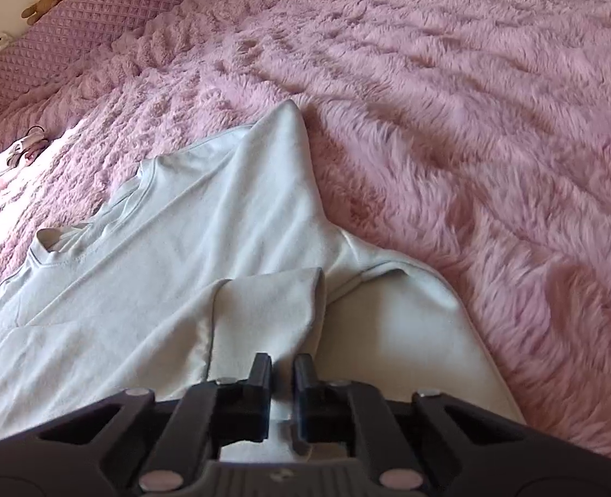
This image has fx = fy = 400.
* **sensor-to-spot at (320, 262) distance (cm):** 21
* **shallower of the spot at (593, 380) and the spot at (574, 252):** spot at (593, 380)
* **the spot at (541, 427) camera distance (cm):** 12
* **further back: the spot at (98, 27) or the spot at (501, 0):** spot at (98, 27)
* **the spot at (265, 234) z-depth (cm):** 25
